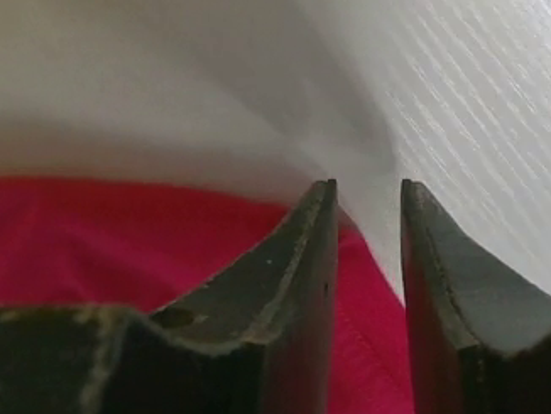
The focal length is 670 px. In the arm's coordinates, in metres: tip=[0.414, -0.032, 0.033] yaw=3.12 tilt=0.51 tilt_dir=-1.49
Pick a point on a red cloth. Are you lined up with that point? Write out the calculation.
Red cloth: pixel (14, 240)
Spot straight below the gripper: (363, 155)
Error right in the image ≈ -0.091 m
Error up in the image ≈ -0.026 m
Image right, in the arm's axes = (cos(yaw), sin(yaw)) = (cos(3.12), sin(3.12)) = (-1.000, 0.022)
Image up, in the arm's axes = (-sin(yaw), cos(yaw)) = (-0.022, -1.000)
Move = error right × image right + error up × image up = -0.091 × (-1.000, 0.022) + (-0.026) × (-0.022, -1.000) = (0.092, 0.024) m
New position = tip + move = (0.414, -0.032) + (0.092, 0.024) = (0.506, -0.008) m
Length of the move = √(0.092² + 0.024²) = 0.095 m
Lined up (within 0.02 m)? 0.095 ≥ 0.02, so no
